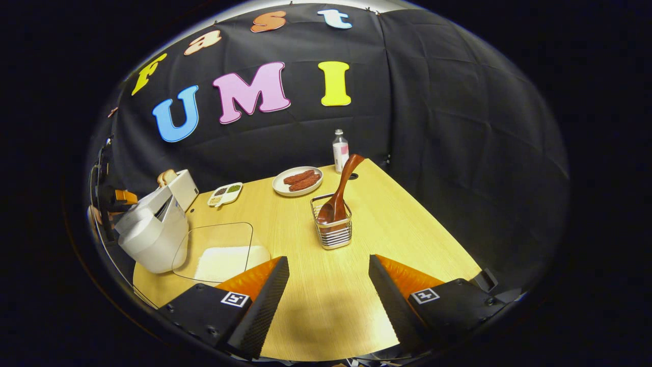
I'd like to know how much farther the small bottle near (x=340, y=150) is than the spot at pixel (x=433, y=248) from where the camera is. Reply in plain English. 330 millimeters behind.
